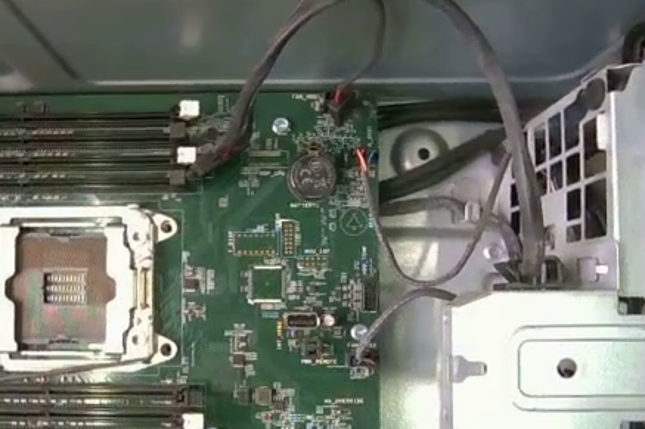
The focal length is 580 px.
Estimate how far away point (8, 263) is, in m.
0.265
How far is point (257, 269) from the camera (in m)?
0.267
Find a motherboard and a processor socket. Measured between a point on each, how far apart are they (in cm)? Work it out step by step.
Motherboard: pixel (52, 326), depth ~ 26.6 cm
Processor socket: pixel (62, 274), depth ~ 26.7 cm
Offset across the image ~ 2.4 cm
Depth offset = 26.7 - 26.6 = 0.1 cm
Distance = sqrt(offset across the image**2 + depth offset**2) = sqrt(2.4**2 + 0.1**2) = 2.4 cm
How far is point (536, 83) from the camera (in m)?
0.262
